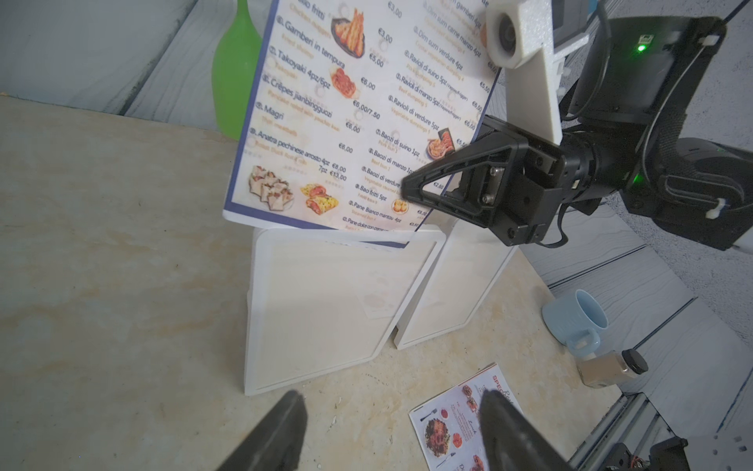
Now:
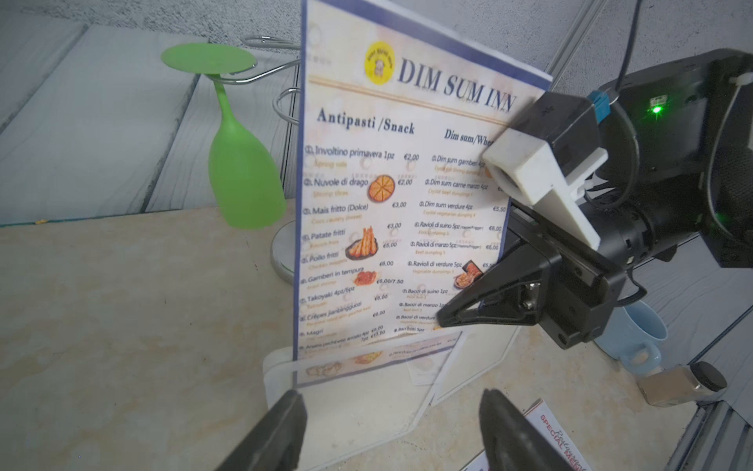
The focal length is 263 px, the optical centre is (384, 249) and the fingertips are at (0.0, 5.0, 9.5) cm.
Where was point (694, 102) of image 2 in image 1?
[668, 52]
